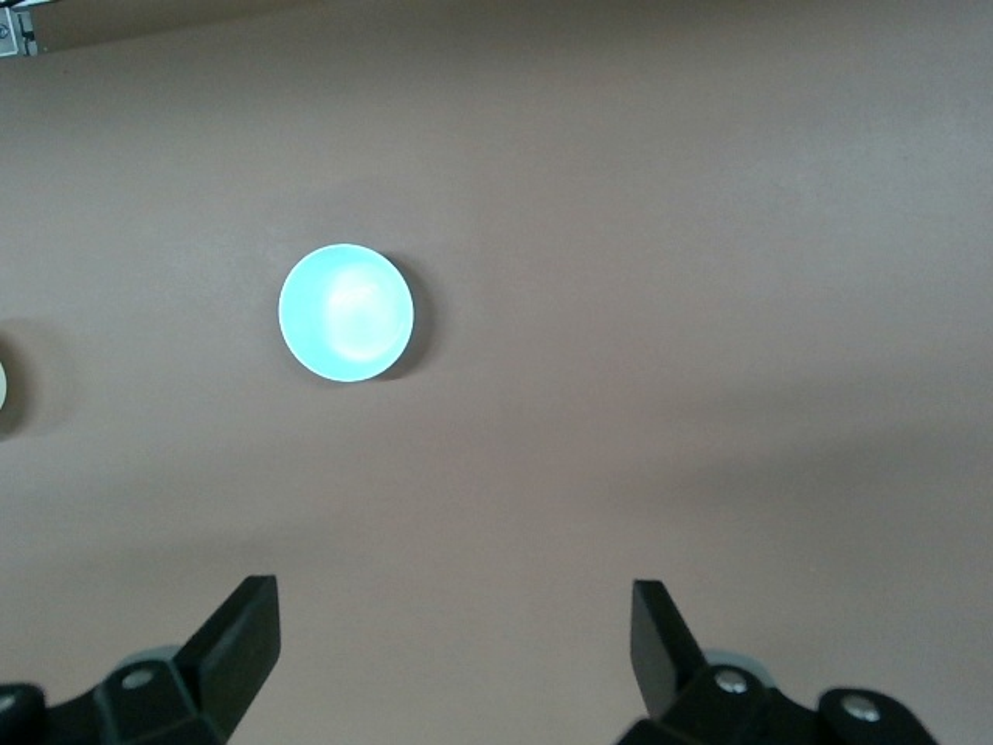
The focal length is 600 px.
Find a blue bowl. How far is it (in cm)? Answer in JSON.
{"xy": [348, 312], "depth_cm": 56.5}
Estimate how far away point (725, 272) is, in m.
0.547
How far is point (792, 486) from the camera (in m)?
0.563
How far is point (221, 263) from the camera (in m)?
0.573
